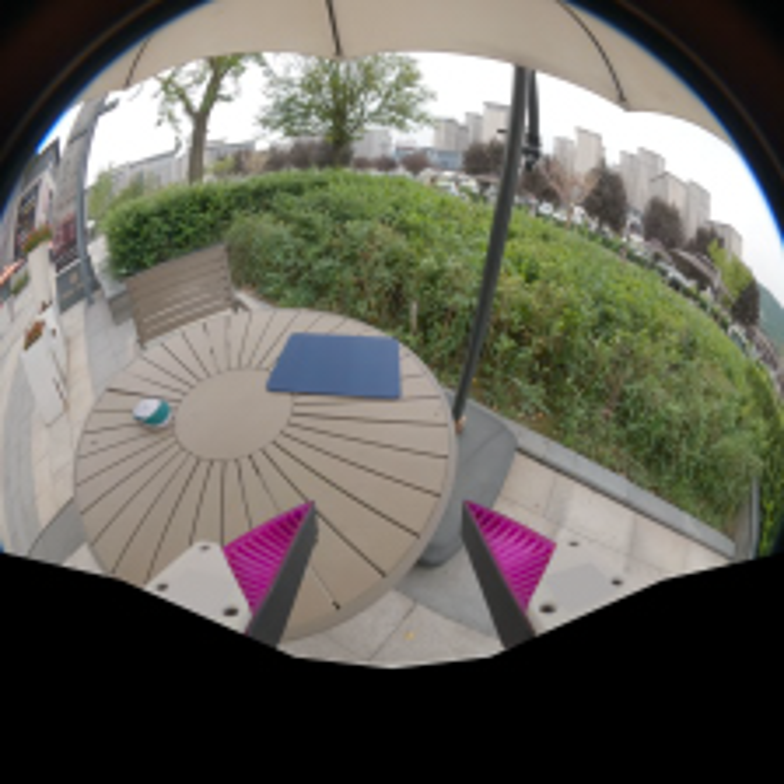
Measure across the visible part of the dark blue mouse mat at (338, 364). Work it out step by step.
True size ≈ 24.3 cm
Edge pixels: (279, 361), (398, 369)
Apparent size = √((398 − 279)² + (369 − 361)²) = 119 px
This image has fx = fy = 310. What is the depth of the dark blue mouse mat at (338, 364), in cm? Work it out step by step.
Depth = focal length × true size ÷ apparent size = 310 × 24.3 ÷ 119 = 63.3 cm
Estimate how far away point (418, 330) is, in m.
1.81
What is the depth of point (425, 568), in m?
0.94
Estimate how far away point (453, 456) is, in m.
0.46
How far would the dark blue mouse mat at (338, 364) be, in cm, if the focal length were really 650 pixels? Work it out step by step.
Depth = focal length × true size ÷ apparent size = 650 × 24.3 ÷ 119 = 132.7 cm
